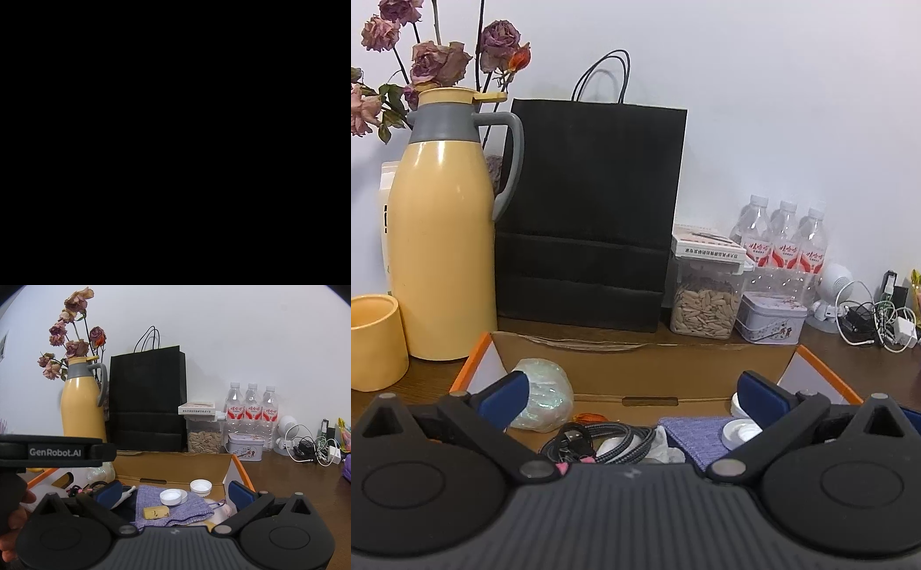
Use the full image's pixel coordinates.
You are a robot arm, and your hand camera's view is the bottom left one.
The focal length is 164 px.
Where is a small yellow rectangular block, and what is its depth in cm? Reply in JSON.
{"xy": [156, 512], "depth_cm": 18.4}
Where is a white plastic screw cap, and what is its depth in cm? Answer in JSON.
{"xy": [173, 497], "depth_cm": 21.1}
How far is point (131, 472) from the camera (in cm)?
34.4
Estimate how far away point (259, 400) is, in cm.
48.3
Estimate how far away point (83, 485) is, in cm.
29.7
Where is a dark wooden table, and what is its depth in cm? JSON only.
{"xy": [284, 482], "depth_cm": 31.3}
